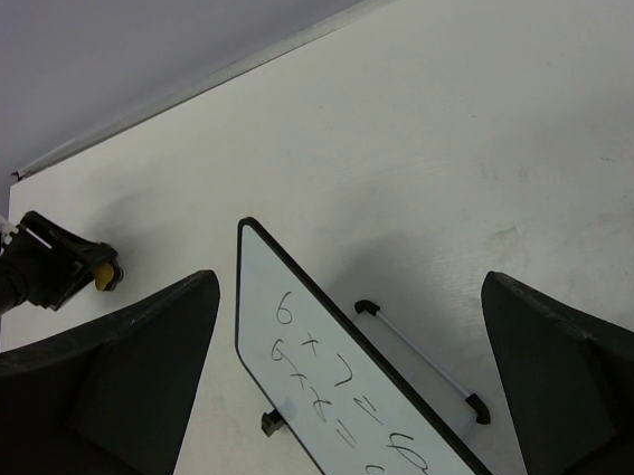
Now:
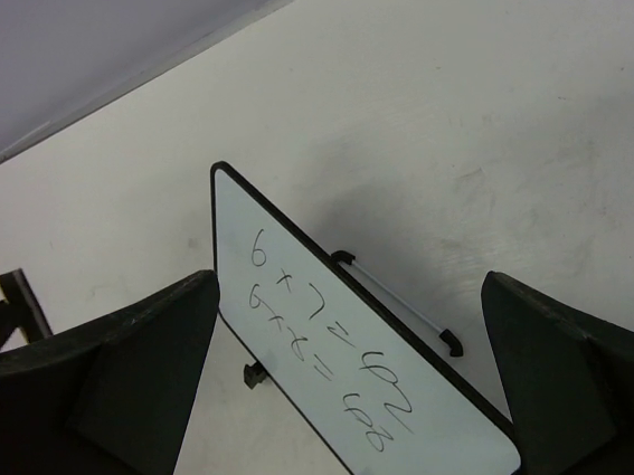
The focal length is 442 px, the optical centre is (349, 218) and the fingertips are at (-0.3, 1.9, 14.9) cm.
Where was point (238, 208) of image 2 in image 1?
[265, 265]
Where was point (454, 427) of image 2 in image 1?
out of view
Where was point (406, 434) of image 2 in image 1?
out of view
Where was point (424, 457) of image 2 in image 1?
out of view
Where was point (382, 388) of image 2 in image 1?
[410, 470]
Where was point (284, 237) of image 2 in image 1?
[312, 303]
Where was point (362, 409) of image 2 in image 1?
out of view
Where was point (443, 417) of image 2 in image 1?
out of view
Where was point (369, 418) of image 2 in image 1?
out of view
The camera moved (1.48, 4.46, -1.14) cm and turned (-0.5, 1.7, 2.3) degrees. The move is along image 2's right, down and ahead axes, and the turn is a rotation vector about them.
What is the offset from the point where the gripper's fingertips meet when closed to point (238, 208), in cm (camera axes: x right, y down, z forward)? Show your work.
In image 1: (265, 265)
Lens distortion: small
Without the rotation = (265, 265) rotated by (0.5, -1.7, -2.3) degrees = (253, 265)
Parallax in y = 265 - 208 = 57 px
Pixels from centre = 265 - 218 = 47 px
Depth = (focal length × move down - pixels from centre × move ahead) / parallax = (442 × 4.46 - 47 × (-1.14)) / 57 = (1971.32 - (-53.58)) / 57 = 2024.9 / 57 = 35.5 cm
Right of the camera = (x - centre x) × depth / focal length = (238 - 349) × 35.5 / 442 = -8.9 cm
Down from the camera = (y - centre y) × depth / focal length = (208 - 218) × 35.5 / 442 = -0.8 cm
From the fingertips = (right, down, depth) - fingertips = (-8.9, -0.8, 35.5) - (-0.3, 1.9, 14.9) = (-8.6, -2.7, 20.6) cm
Is that point where the fingertips would close? no
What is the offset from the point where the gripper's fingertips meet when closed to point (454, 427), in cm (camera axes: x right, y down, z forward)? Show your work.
In image 1: out of view, so can't triangulate
Depth ≈ 25.5 cm
Right of the camera = (x - centre x) × depth / focal length = (454 - 349) × 25.5 / 442 = 6.1 cm
Down from the camera = (y - centre y) × depth / focal length = (427 - 218) × 25.5 / 442 = 12.1 cm
From the fingertips = (right, down, depth) - fingertips = (6.1, 12.1, 25.5) - (-0.3, 1.9, 14.9) = (6.4, 10.2, 10.6) cm
Is that point where the fingertips would close? no
